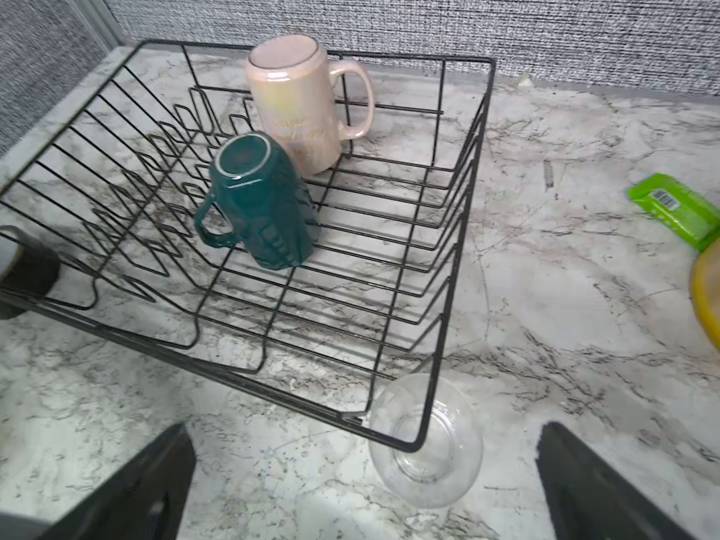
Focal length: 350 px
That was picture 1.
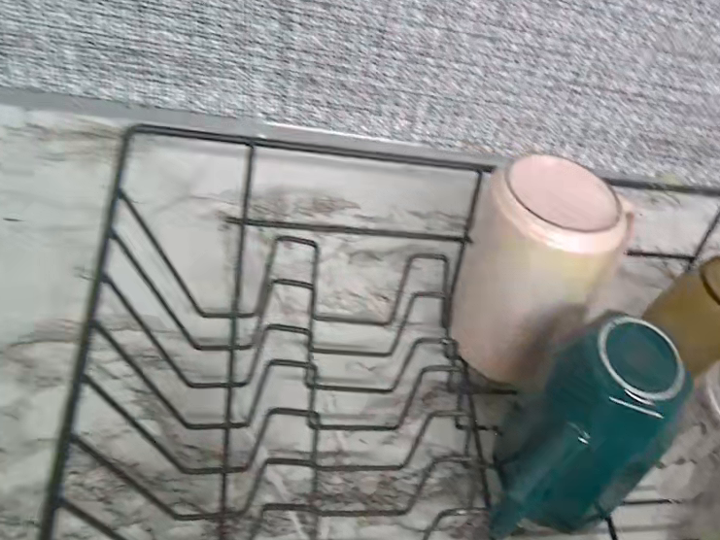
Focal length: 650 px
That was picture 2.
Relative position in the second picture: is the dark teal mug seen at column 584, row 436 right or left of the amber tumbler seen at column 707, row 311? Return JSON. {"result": "left"}
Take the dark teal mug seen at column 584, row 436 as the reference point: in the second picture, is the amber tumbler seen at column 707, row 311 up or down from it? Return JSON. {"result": "up"}
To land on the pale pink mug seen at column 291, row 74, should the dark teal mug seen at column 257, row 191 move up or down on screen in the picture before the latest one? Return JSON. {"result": "up"}
